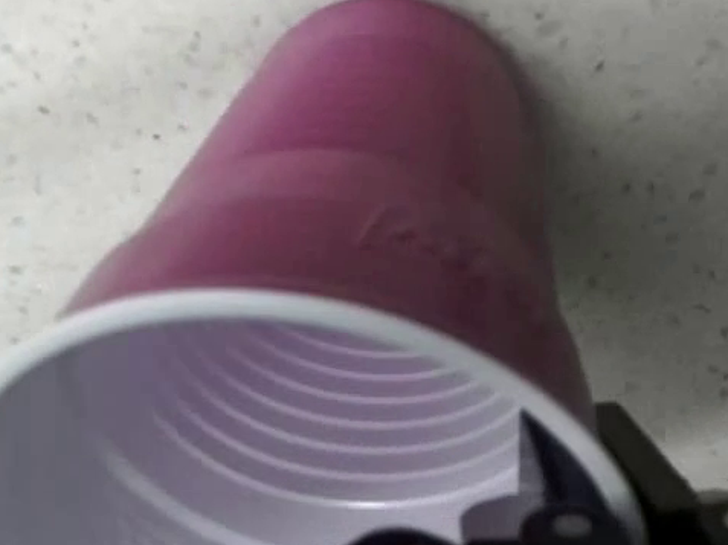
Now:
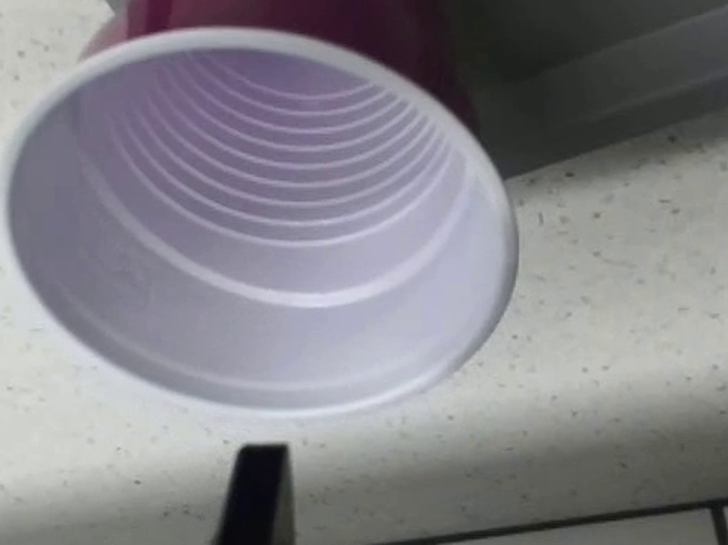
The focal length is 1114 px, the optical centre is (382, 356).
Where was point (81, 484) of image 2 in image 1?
out of view
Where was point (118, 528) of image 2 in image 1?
out of view
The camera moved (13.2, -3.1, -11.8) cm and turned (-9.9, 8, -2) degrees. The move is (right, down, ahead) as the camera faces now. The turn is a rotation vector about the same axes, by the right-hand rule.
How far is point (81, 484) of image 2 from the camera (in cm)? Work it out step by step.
Match in image 1: out of view, so can't triangulate
Depth by eye ~ 46.1 cm
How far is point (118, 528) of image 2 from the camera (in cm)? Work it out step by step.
Match in image 1: out of view, so can't triangulate
Depth by eye ~ 48.3 cm
